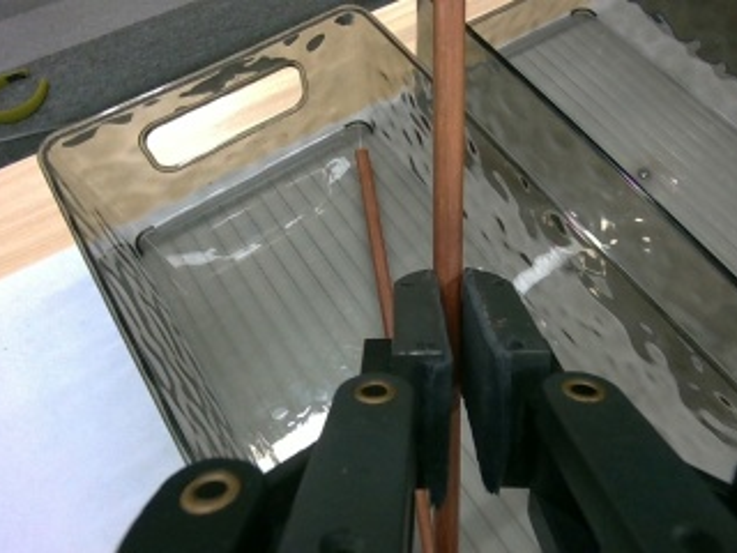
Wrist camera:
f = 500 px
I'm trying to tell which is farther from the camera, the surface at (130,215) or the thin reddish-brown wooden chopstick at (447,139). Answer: The surface at (130,215).
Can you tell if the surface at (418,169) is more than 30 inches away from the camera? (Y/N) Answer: N.
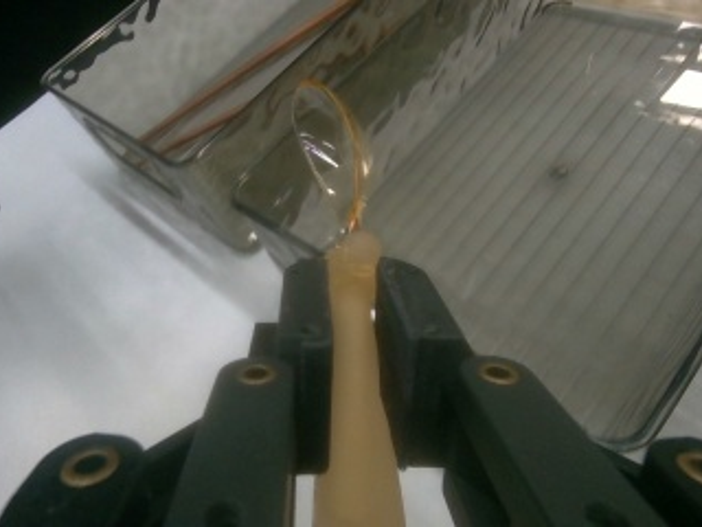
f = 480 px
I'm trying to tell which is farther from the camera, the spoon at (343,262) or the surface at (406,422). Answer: The spoon at (343,262).
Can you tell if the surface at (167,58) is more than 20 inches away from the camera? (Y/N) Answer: N.
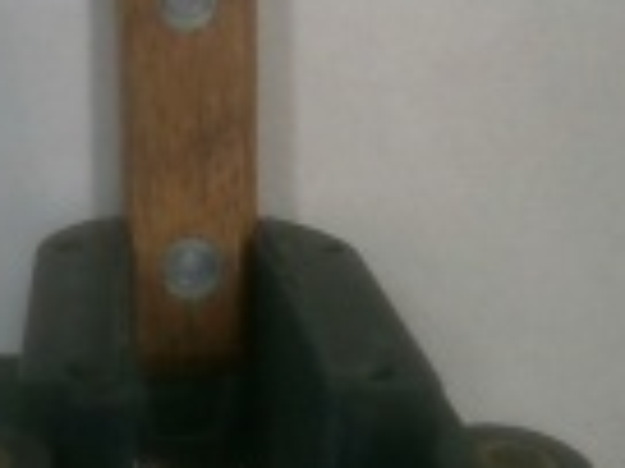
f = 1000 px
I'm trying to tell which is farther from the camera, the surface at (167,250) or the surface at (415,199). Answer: The surface at (415,199).
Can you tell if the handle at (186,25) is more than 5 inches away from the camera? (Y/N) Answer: N.
